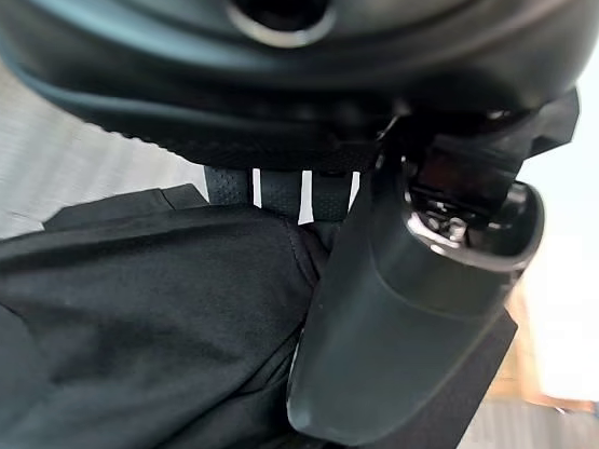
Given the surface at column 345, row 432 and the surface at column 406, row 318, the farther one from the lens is the surface at column 345, row 432.
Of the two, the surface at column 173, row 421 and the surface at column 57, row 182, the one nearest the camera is the surface at column 173, row 421.
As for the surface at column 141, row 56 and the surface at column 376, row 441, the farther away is the surface at column 376, row 441.
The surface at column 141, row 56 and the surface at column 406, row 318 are 0.060 m apart.
